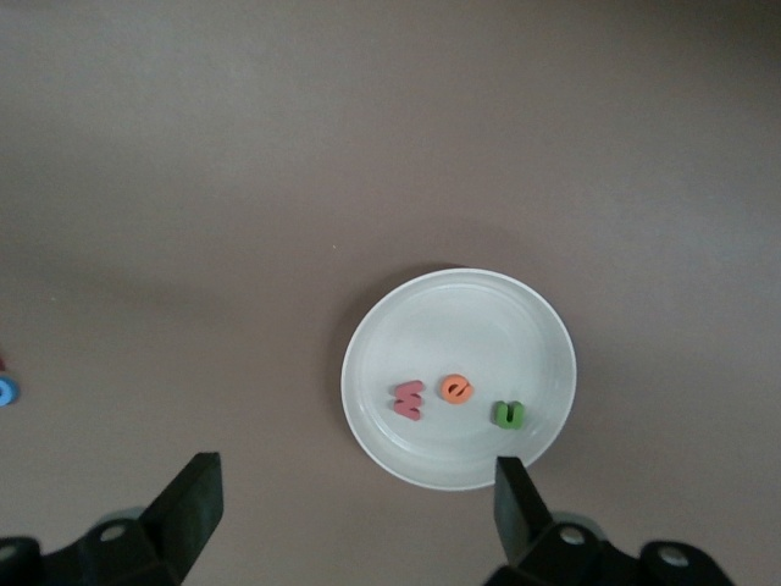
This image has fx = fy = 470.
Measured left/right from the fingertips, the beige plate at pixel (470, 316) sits 78 millimeters right.
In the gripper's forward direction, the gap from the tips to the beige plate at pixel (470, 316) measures 241 millimeters.
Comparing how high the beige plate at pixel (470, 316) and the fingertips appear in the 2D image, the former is higher.
